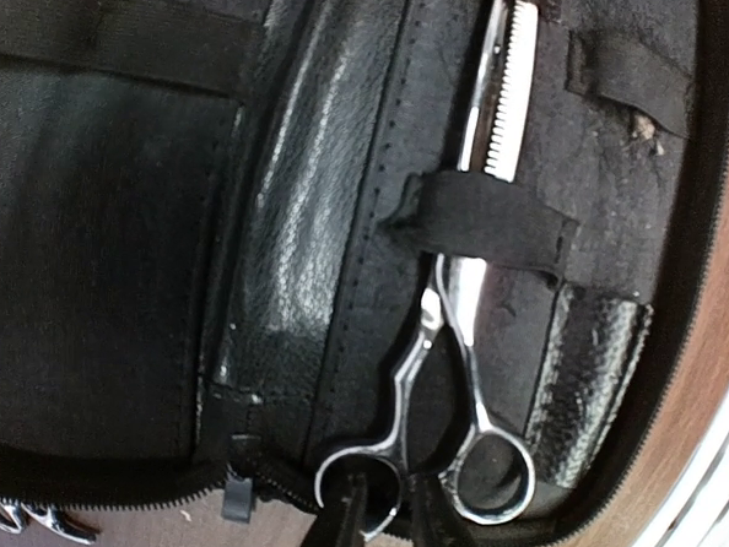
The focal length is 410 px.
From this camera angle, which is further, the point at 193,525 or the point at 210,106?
the point at 193,525

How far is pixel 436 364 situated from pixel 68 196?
9.1 centimetres

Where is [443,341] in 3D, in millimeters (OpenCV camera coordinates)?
(18, 16, 93)

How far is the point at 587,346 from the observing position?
0.291 feet

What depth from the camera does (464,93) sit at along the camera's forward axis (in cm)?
8.6

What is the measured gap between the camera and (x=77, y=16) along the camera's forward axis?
61 millimetres

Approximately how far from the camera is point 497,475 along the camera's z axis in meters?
0.10

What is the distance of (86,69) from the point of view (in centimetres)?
6.6

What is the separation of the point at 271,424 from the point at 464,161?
0.256ft

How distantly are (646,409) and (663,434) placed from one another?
36 millimetres

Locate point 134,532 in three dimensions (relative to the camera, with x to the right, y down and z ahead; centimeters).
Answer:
(-8.4, 9.3, 11.3)

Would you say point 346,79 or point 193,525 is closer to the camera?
point 346,79

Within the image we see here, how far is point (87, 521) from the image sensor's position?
114mm

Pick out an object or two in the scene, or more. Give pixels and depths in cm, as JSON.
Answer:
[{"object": "elastic strap", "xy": [485, 217], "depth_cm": 8.2}]

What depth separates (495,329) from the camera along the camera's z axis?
0.09 m

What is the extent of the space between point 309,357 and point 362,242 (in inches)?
1.18

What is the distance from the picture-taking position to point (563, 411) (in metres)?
0.09
